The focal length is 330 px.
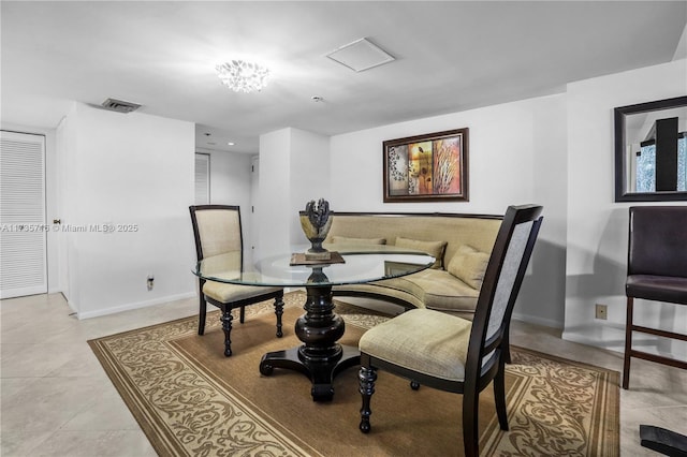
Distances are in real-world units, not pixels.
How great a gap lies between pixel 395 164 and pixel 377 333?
9.65ft

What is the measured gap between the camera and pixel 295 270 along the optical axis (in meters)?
1.98

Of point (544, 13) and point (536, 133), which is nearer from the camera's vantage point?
point (544, 13)

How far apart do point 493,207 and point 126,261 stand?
4.02m

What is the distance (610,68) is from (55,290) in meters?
6.49

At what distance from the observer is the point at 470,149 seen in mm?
3580

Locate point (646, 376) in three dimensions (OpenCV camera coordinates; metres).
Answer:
(1.99, 0.97, 2.17)

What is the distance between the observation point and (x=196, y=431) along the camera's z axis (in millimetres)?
1647

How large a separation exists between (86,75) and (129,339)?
2.16 meters

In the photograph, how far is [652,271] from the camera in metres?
2.28

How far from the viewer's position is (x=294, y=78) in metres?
2.69

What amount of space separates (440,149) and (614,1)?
213cm

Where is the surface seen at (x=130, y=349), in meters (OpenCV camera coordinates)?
(-1.68, 0.95, 2.61)

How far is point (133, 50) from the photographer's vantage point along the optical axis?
218 cm

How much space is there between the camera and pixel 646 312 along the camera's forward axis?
246cm

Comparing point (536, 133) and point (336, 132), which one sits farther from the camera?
point (336, 132)

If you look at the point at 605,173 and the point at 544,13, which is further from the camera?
the point at 605,173

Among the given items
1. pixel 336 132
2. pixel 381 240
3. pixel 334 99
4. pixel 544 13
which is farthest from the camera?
pixel 336 132

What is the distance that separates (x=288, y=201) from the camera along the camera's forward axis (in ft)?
14.6

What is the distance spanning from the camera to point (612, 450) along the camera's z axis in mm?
1503

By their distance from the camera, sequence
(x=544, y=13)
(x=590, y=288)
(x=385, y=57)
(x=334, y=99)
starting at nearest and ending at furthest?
(x=544, y=13) < (x=385, y=57) < (x=590, y=288) < (x=334, y=99)

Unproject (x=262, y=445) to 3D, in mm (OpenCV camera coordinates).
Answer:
(-379, 1016, 1549)

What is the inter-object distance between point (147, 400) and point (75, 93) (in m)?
2.82
